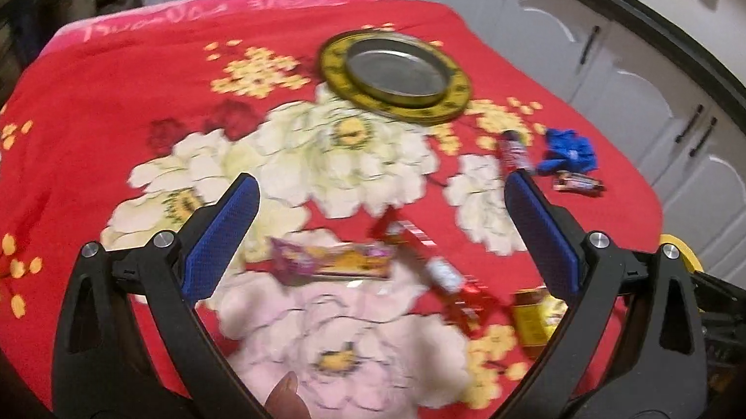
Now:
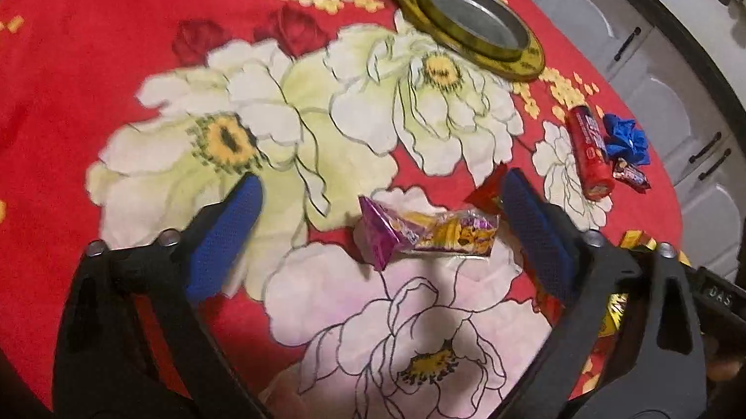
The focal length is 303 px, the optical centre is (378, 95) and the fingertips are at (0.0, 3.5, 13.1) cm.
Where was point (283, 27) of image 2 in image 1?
[225, 116]
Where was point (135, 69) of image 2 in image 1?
[123, 161]
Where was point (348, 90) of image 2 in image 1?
[269, 161]
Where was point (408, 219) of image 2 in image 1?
[309, 252]
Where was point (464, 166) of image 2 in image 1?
[367, 208]
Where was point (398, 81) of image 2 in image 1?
[310, 148]
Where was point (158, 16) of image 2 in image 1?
[133, 118]
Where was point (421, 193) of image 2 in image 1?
[326, 232]
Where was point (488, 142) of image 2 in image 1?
[393, 185]
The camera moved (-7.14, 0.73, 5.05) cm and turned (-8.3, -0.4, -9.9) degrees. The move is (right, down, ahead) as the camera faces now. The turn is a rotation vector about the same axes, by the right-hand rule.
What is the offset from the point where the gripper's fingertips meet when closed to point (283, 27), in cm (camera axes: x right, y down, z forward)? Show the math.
In image 1: (225, 116)
Lens distortion: too large to triangulate
Depth ≈ 20.5 cm
Right of the camera ≈ -6.8 cm
Down from the camera ≈ -4.9 cm
Offset = (right, down, depth) − fingertips = (-6.8, -4.9, 20.5) − (0.0, 3.5, 13.1) = (-6.8, -8.4, 7.4) cm
Would closing now pinch that exact spot? no
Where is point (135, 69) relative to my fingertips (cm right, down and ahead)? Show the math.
In image 1: (123, 161)
Lens distortion: too large to triangulate
Depth ≈ 14.3 cm
Right of the camera ≈ -15.2 cm
Down from the camera ≈ -1.6 cm
Offset = (right, down, depth) − fingertips = (-15.2, -1.6, 14.3) − (0.0, 3.5, 13.1) = (-15.2, -5.1, 1.2) cm
Would closing now pinch that exact spot? no
